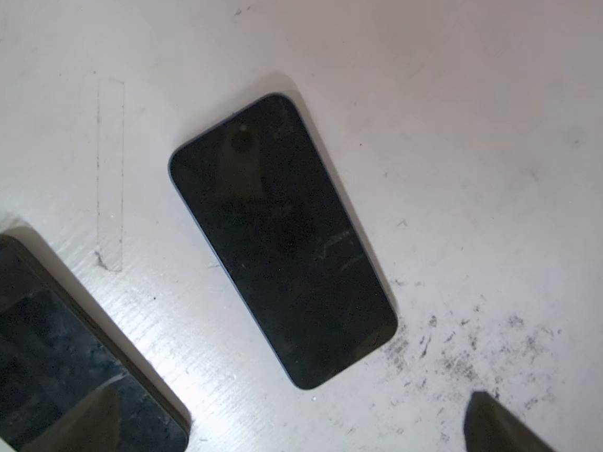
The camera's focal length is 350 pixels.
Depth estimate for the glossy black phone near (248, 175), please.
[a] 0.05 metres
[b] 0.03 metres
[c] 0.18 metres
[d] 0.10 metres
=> c
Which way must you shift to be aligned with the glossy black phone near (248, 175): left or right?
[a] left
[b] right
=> a
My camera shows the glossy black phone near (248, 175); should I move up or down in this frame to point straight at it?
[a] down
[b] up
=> b
